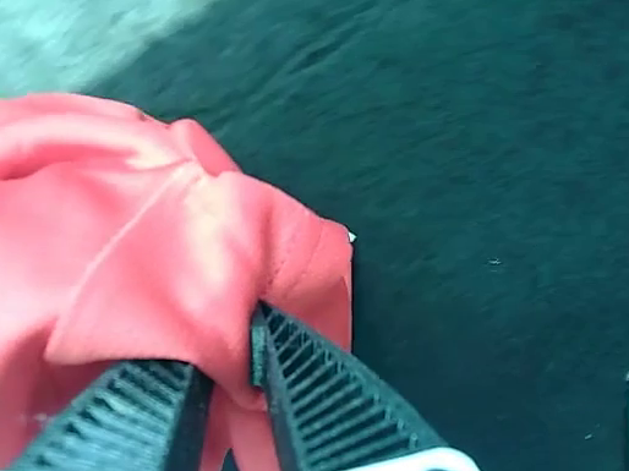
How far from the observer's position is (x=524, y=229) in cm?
25.2

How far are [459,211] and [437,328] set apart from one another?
5.4 centimetres

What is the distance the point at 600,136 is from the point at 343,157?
0.112m

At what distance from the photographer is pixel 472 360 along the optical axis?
0.256 meters

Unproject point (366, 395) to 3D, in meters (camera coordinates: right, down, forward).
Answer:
(0.009, 0.028, 0.098)

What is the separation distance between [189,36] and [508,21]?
140mm

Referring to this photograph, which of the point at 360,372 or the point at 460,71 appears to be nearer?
the point at 360,372

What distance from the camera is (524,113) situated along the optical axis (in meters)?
0.249

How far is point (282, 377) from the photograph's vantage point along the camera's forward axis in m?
0.106

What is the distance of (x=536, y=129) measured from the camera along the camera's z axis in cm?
25.0

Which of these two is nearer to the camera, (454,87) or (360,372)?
(360,372)

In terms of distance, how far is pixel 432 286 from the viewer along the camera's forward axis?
25.3cm

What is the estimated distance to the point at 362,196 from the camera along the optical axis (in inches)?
9.87

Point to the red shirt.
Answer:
(93, 267)

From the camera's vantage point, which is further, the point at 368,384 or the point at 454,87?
the point at 454,87

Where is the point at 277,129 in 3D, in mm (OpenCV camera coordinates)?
(-17, -48, 250)

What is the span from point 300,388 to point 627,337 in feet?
0.690

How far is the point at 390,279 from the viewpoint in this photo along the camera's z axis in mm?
253
